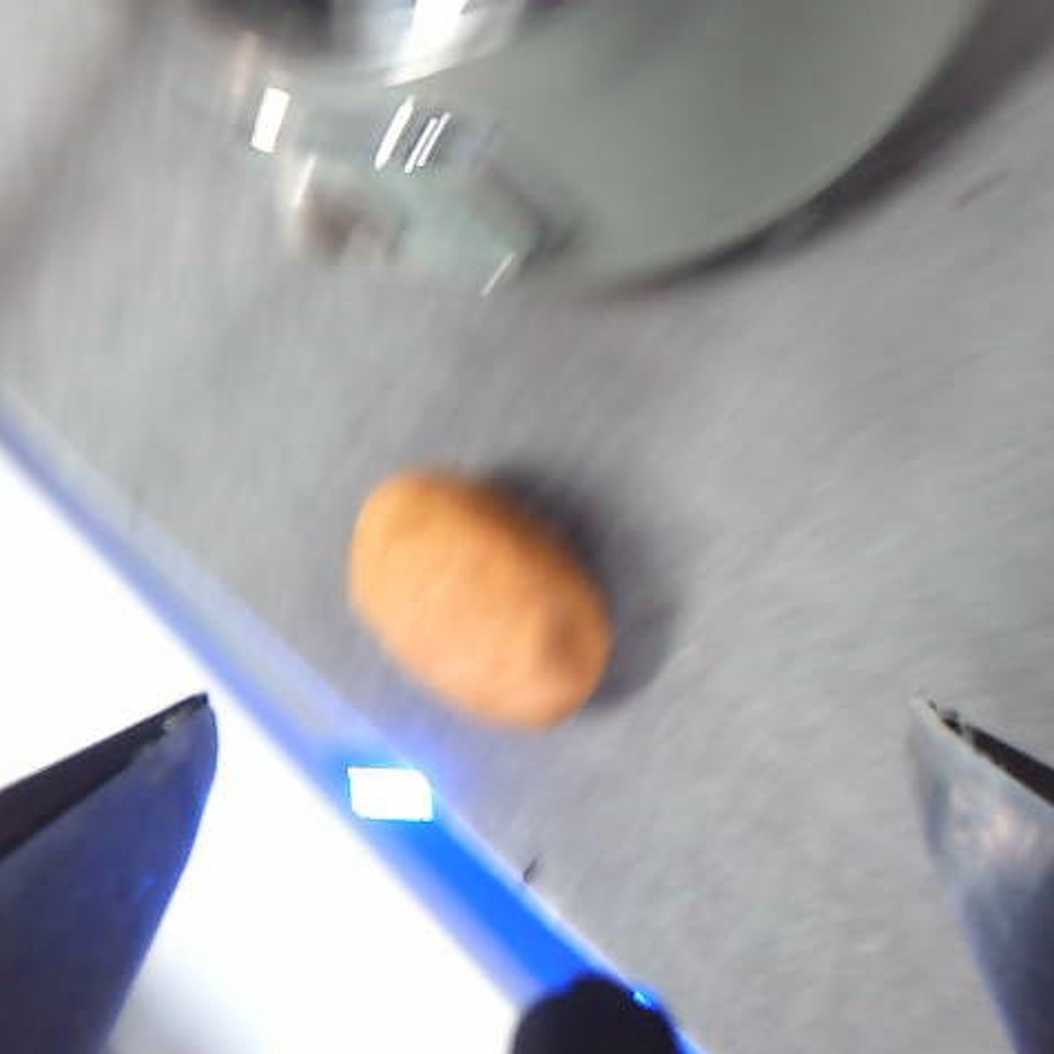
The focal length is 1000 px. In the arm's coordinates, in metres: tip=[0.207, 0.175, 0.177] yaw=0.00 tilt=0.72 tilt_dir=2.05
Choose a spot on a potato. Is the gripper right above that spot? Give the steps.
Potato: at (472, 596)
Where the gripper would land: (799, 757)
Offset right in the image ≈ -0.083 m
Offset up in the image ≈ 0.044 m
Image right, in the arm's axes = (cos(yaw), sin(yaw)) = (cos(0.00), sin(0.00)) = (1.000, 0.000)
Image up, in the arm's axes = (-sin(yaw), cos(yaw)) = (0.000, 1.000)
Move = offset right · image right + offset up · image up = -0.083 · (1.000, 0.000) + 0.044 · (0.000, 1.000) = (-0.083, 0.044) m
Goal = tip + move = (0.207, 0.175) + (-0.083, 0.044) = (0.124, 0.219) m
Distance to move = √((-0.083)² + 0.044²) = 0.094 m
Lined up (within 0.02 m)? 0.094 ≥ 0.02, so no
